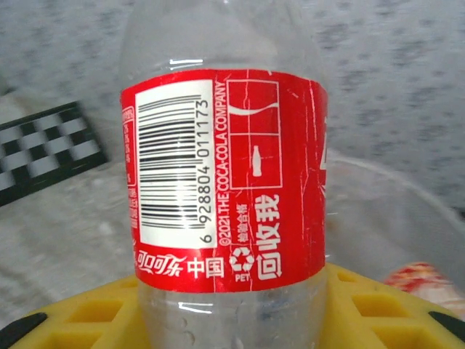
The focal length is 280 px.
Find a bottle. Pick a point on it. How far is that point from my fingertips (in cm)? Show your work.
Where the fingertips would meet: at (236, 282), depth ≈ 9.3 cm
Bottle: at (221, 76), depth ≈ 6.0 cm
Ahead = object depth − fingertip depth = 6.0 − 9.3 = -3.3 cm
Right of the fingertips ≈ -0.3 cm
Down from the fingertips ≈ -5.6 cm
Total distance = √(ahead² + right² + down²) = √((-3.3)² + (-0.3)² + (-5.6)²) = 6.5 cm
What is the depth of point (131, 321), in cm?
6.3
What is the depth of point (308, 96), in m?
0.067
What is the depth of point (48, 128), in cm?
61.2
